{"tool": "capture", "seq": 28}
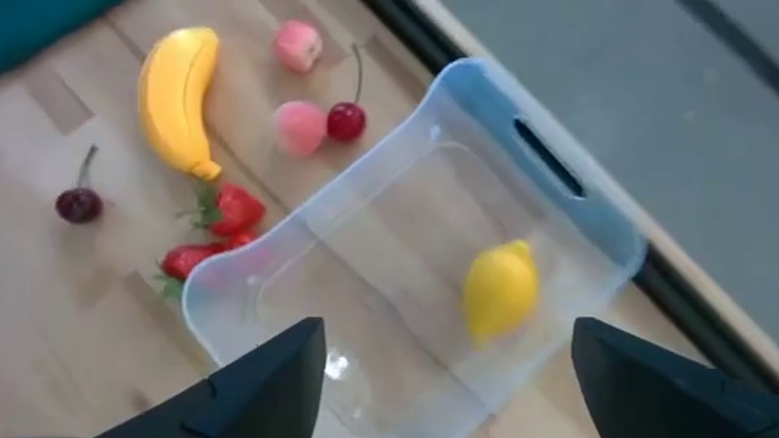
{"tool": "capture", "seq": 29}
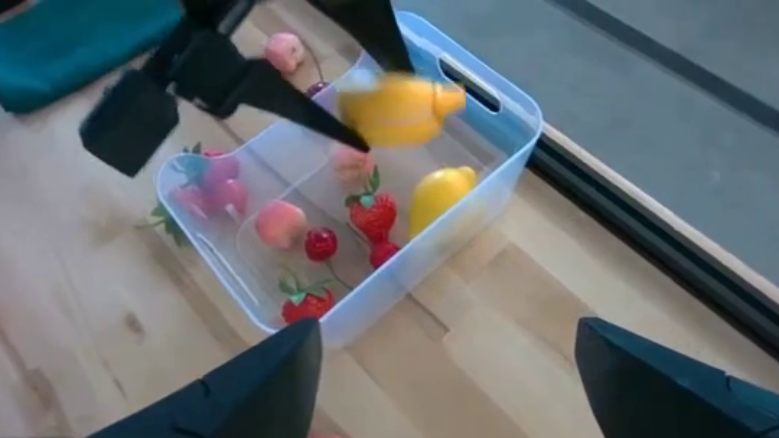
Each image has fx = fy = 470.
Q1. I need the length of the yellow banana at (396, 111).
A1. Around 2.3 inches.

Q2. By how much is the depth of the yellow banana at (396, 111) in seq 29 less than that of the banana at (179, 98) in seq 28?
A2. 2.0 inches.

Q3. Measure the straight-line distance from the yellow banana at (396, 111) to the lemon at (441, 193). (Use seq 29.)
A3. Around 3.2 inches.

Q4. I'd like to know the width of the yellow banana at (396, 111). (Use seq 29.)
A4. Around 1.3 inches.

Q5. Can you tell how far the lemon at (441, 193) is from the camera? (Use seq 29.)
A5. Around 11.5 inches.

